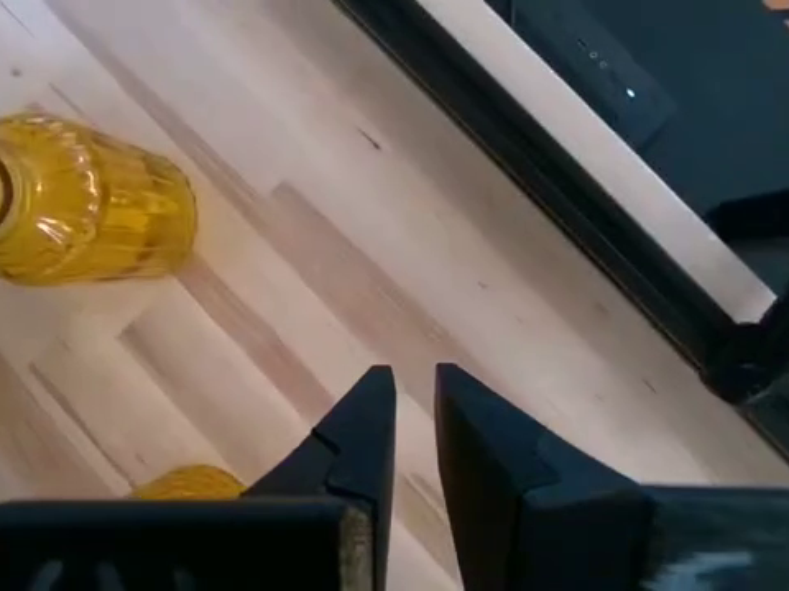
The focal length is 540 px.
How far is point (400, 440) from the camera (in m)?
0.24
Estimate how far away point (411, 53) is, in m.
0.22
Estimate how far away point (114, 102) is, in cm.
25.3
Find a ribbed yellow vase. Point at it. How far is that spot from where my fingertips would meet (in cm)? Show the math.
Where the fingertips would meet: at (415, 386), depth ≈ 10.9 cm
Ribbed yellow vase: at (56, 196), depth ≈ 16.7 cm
Forward = object depth − fingertip depth = 16.7 − 10.9 = 5.8 cm
Right of the fingertips ≈ -10.7 cm
Down from the fingertips ≈ -5.0 cm
Total distance = √(forward² + right² + down²) = √(5.8² + (-10.7)² + (-5.0)²) = 13.2 cm
